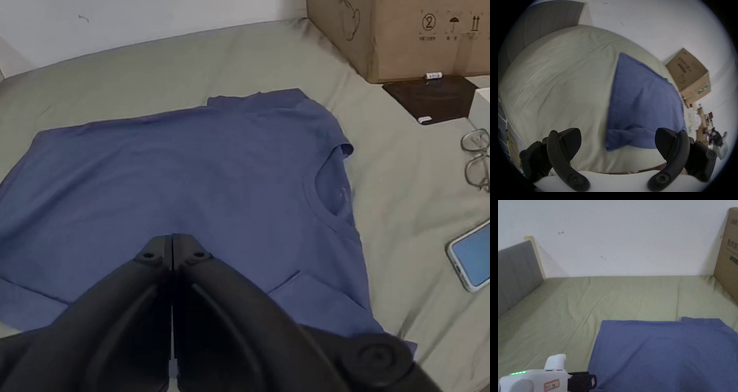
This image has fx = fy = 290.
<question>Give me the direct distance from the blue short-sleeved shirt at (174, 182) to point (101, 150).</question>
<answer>192 millimeters</answer>
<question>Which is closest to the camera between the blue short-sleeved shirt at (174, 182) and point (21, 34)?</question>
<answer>the blue short-sleeved shirt at (174, 182)</answer>
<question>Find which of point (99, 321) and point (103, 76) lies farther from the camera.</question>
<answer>point (103, 76)</answer>
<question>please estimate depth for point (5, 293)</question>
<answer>308 millimeters</answer>
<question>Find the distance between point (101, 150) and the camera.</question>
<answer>510 millimeters</answer>
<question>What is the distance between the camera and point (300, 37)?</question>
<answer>846 millimeters</answer>
